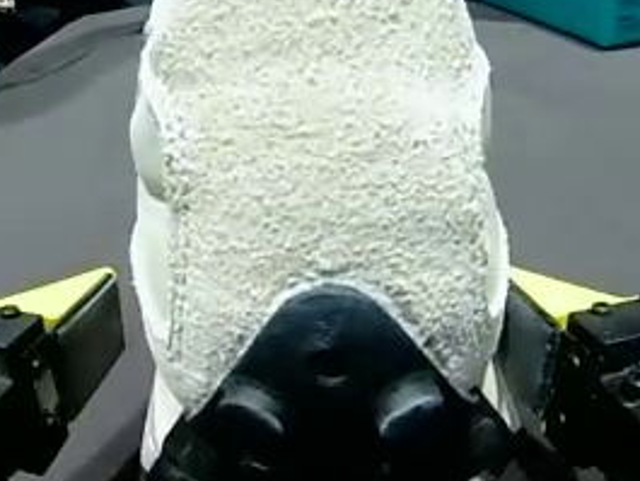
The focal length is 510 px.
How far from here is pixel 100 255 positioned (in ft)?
0.674

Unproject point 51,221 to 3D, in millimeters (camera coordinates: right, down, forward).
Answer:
(-131, -3, 230)

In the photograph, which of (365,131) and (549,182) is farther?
(549,182)

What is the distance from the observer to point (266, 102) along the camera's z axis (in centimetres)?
6.3

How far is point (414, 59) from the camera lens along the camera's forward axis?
65mm

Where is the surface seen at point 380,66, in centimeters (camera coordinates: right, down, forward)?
(0.8, -2.3, 6.4)

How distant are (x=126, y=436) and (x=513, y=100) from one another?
287mm

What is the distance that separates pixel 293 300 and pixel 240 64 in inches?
1.23

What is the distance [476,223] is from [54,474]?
12.6 centimetres

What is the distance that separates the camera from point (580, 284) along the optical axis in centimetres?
16.4

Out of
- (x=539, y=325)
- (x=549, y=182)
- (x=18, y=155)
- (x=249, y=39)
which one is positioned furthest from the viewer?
(x=18, y=155)

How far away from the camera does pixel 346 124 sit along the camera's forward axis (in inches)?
2.52

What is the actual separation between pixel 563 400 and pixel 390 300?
0.042m

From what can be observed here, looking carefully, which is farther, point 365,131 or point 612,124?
point 612,124

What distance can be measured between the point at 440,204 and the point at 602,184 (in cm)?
18.5

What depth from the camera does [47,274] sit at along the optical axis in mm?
195

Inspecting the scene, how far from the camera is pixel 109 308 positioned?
115 mm

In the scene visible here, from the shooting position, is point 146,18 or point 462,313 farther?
point 146,18

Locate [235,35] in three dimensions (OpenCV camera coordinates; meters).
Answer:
(-0.011, -0.026, 0.062)

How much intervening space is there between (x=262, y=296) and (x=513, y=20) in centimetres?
52.3

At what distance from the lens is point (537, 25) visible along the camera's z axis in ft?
1.500

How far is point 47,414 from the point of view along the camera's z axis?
83 mm

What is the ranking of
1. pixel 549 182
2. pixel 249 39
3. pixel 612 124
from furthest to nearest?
pixel 612 124, pixel 549 182, pixel 249 39
